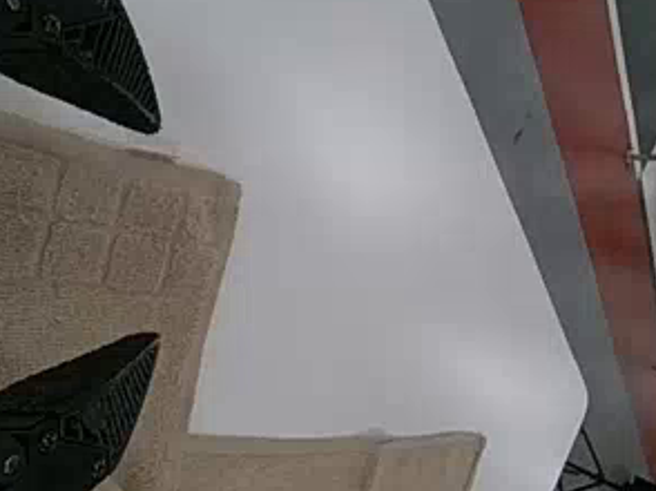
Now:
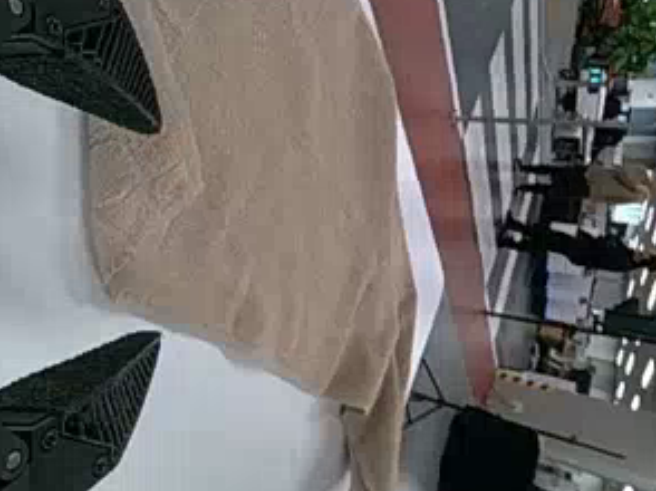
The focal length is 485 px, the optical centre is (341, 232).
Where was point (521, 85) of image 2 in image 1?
out of view
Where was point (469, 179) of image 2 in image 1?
[648, 218]
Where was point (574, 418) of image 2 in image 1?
out of view
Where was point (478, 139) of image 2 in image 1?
out of view
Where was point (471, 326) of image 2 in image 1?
[647, 387]
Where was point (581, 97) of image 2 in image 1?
out of view
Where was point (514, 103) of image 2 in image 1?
out of view
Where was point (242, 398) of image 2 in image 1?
out of view
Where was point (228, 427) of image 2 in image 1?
out of view
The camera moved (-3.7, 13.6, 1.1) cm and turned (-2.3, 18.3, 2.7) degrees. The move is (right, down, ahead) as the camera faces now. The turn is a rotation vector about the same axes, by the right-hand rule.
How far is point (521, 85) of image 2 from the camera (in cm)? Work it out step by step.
Same point in image 1: out of view, so can't triangulate
Depth ≈ 569.3 cm
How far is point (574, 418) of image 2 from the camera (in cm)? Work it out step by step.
Same point in image 1: out of view, so can't triangulate
Depth ≈ 610.4 cm
